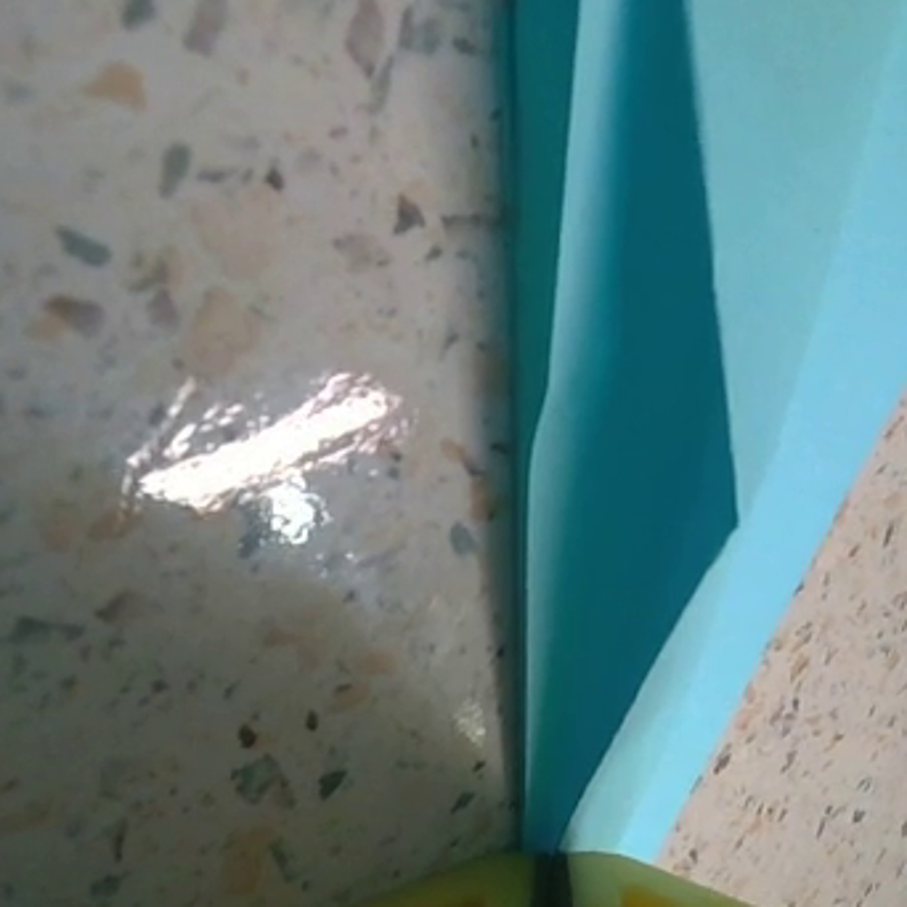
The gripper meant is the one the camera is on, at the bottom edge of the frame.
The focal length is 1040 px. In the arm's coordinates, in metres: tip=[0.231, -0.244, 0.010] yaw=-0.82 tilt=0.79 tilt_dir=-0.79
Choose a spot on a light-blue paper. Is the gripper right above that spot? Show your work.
Light-blue paper: at (786, 94)
Spot straight below the gripper: (532, 889)
Error right in the image ≈ 0.024 m
Error up in the image ≈ 0.067 m
Image right, in the arm's axes = (cos(yaw), sin(yaw)) = (cos(-0.82), sin(-0.82)) = (0.682, -0.731)
Image up, in the arm's axes = (-sin(yaw), cos(yaw)) = (0.731, 0.682)
Move = error right × image right + error up × image up = 0.024 × (0.682, -0.731) + 0.067 × (0.731, 0.682) = (0.065, 0.028) m
Goal = tip + move = (0.231, -0.244) + (0.065, 0.028) = (0.296, -0.216) m
Length of the move = √(0.065² + 0.028²) = 0.071 m
Lined up (within 0.02 m)? 0.071 ≥ 0.02, so no
